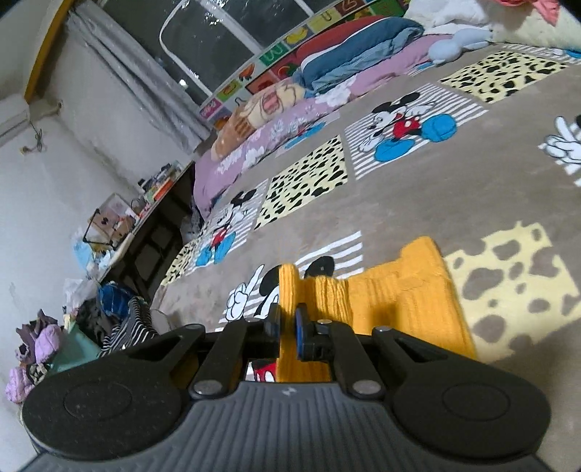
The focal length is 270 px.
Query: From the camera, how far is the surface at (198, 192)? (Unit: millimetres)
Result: Looks like 1503mm.
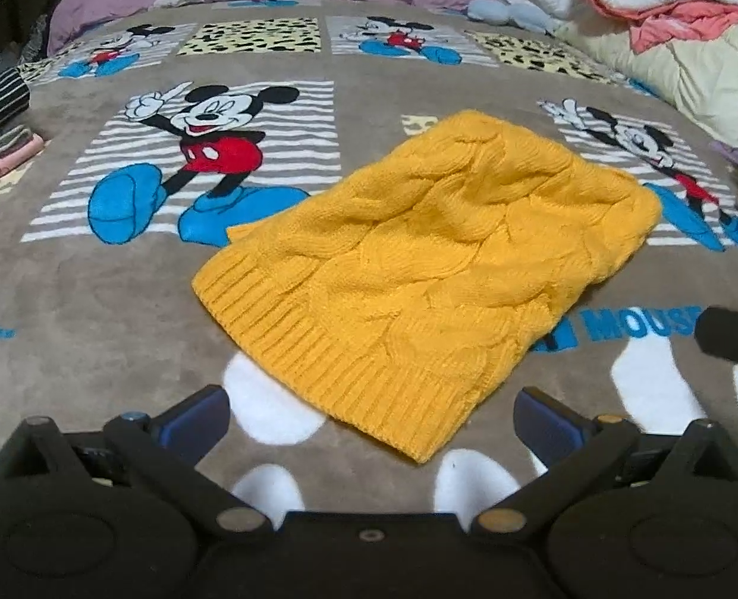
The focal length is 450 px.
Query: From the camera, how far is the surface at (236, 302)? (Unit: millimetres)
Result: Looks like 268mm.
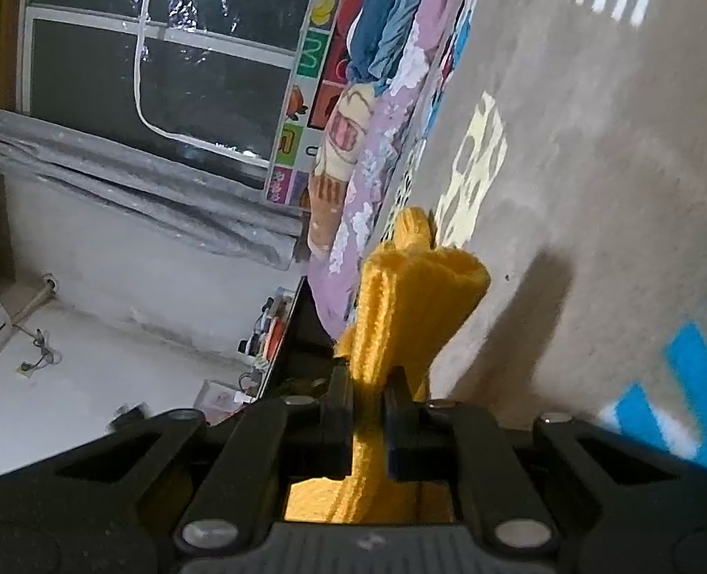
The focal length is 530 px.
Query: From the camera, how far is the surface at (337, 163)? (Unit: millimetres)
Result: Looks like 1528mm.
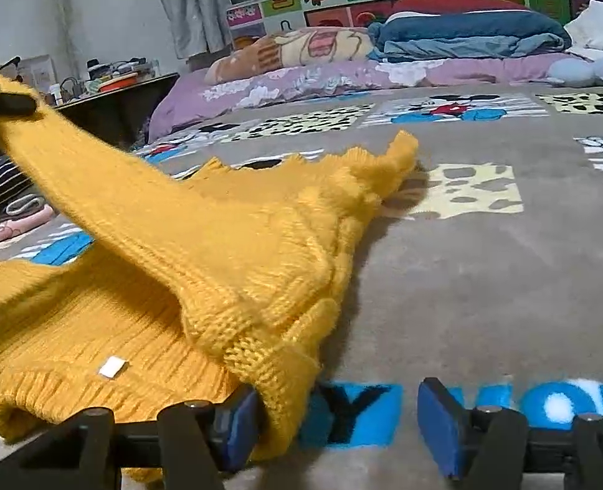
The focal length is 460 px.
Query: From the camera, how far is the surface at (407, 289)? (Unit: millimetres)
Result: Looks like 245mm.
